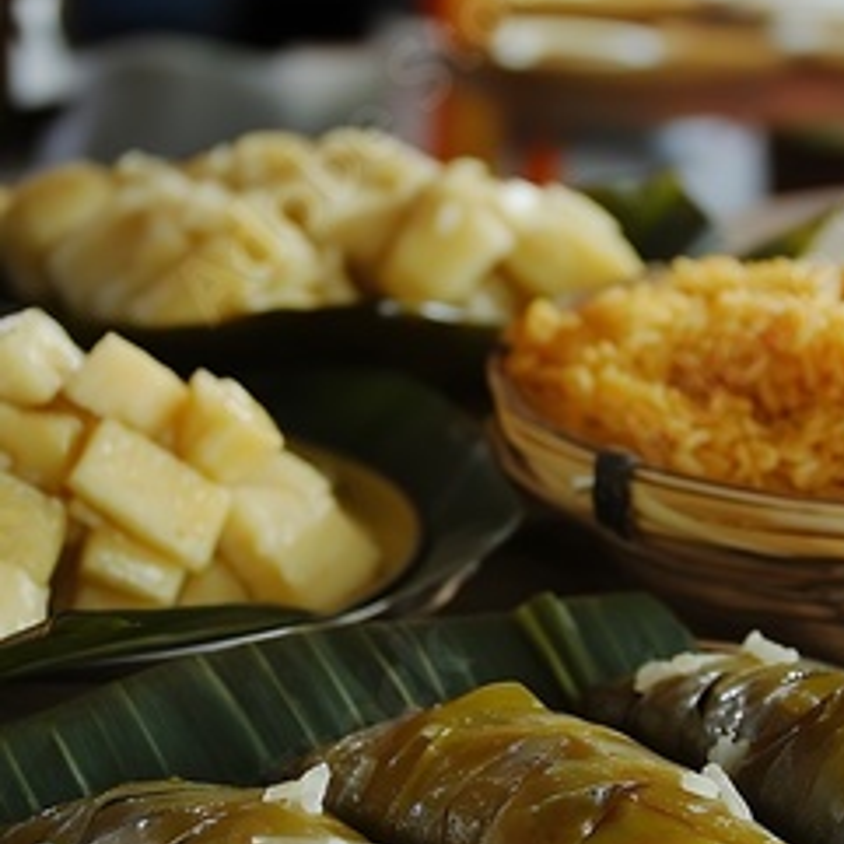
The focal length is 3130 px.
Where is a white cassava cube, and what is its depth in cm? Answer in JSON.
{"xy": [148, 495], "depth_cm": 75.5}
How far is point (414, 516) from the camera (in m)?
0.80
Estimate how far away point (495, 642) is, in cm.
72.4
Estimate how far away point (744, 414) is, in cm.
75.5
